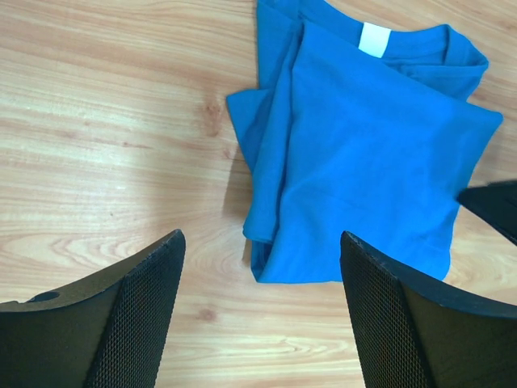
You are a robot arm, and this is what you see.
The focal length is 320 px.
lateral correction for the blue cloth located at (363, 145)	right
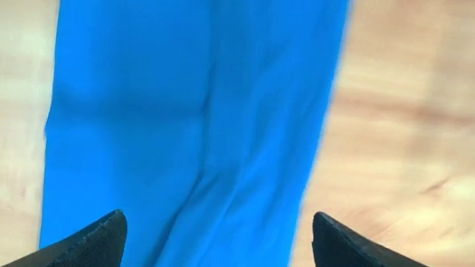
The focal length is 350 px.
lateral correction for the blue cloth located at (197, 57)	left
